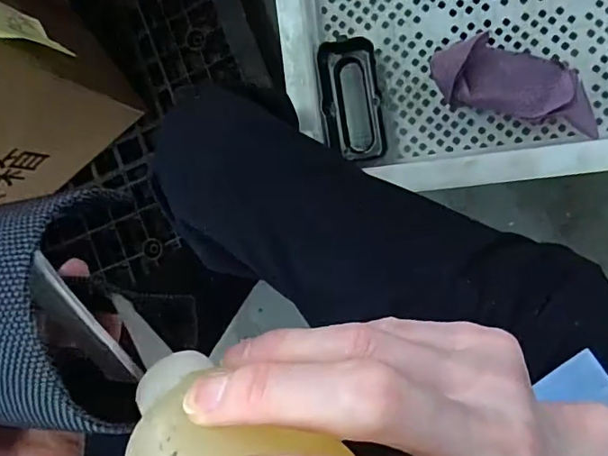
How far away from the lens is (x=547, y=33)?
446 mm

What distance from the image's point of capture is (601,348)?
0.363m

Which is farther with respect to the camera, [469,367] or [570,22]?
[570,22]

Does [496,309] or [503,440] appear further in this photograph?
[496,309]

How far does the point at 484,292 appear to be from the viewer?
1.202ft

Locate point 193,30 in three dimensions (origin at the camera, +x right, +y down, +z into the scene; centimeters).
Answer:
(-18.2, -32.8, 90.0)

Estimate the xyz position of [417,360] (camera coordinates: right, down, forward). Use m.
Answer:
(0.037, 0.043, 0.169)

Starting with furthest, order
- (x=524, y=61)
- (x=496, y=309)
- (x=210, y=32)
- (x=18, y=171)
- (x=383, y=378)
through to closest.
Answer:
(x=210, y=32)
(x=18, y=171)
(x=524, y=61)
(x=496, y=309)
(x=383, y=378)

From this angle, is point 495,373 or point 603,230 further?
point 603,230

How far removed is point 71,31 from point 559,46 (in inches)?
30.62

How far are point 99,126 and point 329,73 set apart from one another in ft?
1.680

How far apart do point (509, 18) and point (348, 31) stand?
0.142 metres

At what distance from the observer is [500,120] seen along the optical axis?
0.461 meters

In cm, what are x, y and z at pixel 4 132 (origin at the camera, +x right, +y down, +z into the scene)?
(-39.6, -12.8, 74.0)

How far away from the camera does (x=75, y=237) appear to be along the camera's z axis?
3.105 ft

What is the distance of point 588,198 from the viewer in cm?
88.0

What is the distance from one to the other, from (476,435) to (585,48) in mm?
408

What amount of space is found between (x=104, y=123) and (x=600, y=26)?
2.325 ft

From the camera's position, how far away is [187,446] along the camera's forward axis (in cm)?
15.7

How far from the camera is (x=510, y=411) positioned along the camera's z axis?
16.2 centimetres

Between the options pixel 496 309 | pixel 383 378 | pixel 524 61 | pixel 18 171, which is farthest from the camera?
pixel 18 171

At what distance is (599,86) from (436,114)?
0.453 ft

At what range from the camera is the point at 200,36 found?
0.901 metres
